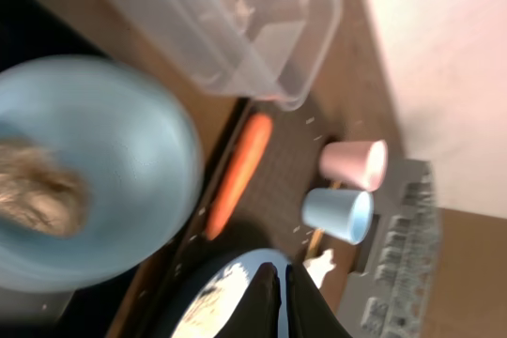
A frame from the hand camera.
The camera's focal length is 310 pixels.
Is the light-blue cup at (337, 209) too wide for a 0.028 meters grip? yes
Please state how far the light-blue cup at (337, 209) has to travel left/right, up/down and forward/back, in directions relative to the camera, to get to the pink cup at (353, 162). right: 0.027 meters, up: 0.065 meters, forward: 0.022 meters
